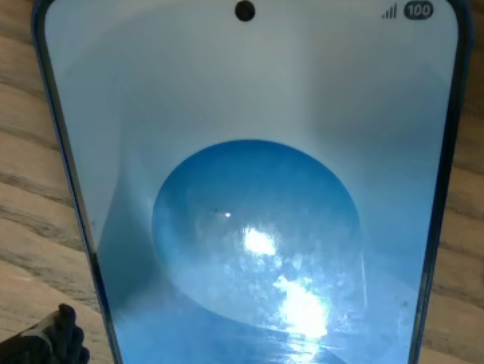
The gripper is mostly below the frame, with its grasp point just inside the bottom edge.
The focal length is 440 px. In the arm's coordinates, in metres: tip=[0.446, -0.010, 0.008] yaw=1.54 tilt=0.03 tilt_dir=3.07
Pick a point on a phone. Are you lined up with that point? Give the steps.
Phone: pixel (255, 93)
Where the gripper would land: (286, 329)
Error right in the image ≈ -0.006 m
Error up in the image ≈ 0.054 m
Image right, in the arm's axes = (cos(yaw), sin(yaw)) = (cos(1.54), sin(1.54)) = (0.031, 1.000)
Image up, in the arm's axes = (-sin(yaw), cos(yaw)) = (-1.000, 0.031)
Move = error right * image right + error up * image up = -0.006 * (0.031, 1.000) + 0.054 * (-1.000, 0.031) = (-0.054, -0.004) m
New position = tip + move = (0.446, -0.010) + (-0.054, -0.004) = (0.392, -0.014) m
Length of the move = sqrt((-0.054)^2 + (-0.004)^2) = 0.054 m
Lined up (within 0.02 m)? 0.054 >= 0.02, so no
